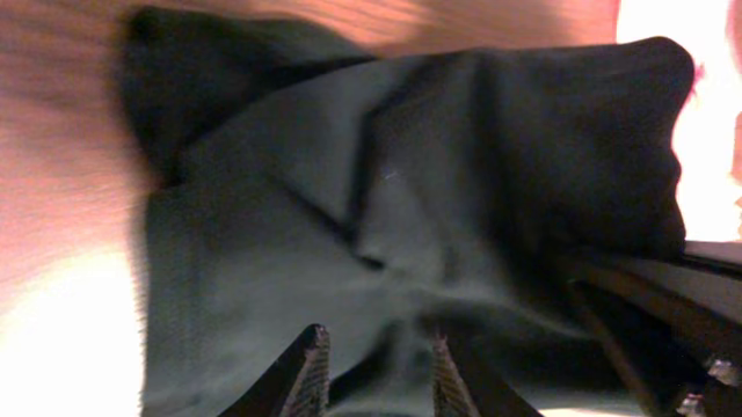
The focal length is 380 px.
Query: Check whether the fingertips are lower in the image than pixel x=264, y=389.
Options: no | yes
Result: no
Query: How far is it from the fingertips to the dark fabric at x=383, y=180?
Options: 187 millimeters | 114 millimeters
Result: 114 millimeters
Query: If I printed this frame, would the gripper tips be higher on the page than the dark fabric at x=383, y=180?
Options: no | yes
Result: no
